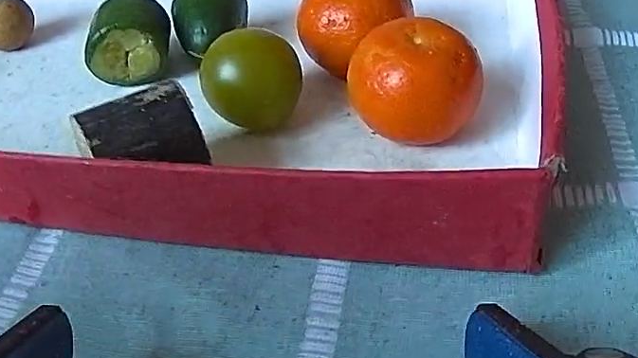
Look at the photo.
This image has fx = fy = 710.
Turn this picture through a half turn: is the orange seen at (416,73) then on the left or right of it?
left
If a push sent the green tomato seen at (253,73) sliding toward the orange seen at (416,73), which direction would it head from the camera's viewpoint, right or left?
right
